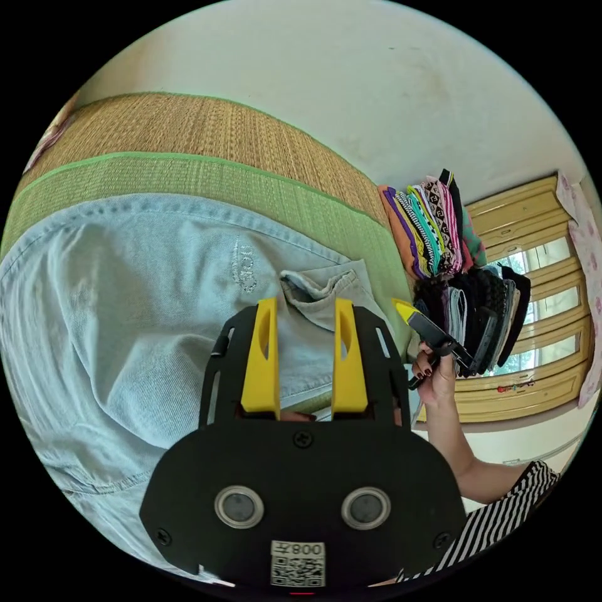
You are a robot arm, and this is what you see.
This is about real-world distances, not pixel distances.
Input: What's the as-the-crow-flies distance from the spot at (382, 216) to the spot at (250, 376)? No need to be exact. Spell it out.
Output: seven hundred sixty-one millimetres
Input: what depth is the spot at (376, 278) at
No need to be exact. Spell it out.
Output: four hundred forty-two millimetres
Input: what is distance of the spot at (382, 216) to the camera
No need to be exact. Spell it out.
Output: six hundred twenty-three millimetres
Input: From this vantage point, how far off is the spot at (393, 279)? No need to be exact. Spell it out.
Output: five hundred twenty-five millimetres
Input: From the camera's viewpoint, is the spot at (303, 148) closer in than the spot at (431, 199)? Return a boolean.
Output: true
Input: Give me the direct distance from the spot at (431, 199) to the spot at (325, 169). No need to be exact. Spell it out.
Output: four hundred eighty-five millimetres
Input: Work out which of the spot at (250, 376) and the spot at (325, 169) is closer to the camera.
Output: the spot at (250, 376)
